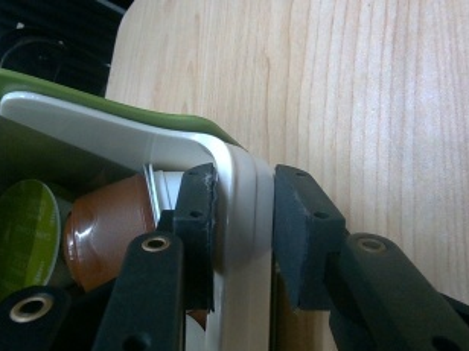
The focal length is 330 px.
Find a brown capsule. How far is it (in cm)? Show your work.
Position in the image: (108, 233)
Opposite edges: (64, 252), (151, 214)
Apparent span = sqrt((151 - 64)^2 + (252 - 214)^2) = 95 px
True span: about 3.0 cm
Depth = focal length * true span / apparent span = 330 * 3.0 / 95 = 10.4 cm
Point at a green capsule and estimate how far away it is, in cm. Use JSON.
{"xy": [22, 239], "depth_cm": 11.6}
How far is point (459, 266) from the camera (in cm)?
9.8
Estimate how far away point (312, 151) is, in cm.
15.2
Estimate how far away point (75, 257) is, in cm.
10.2
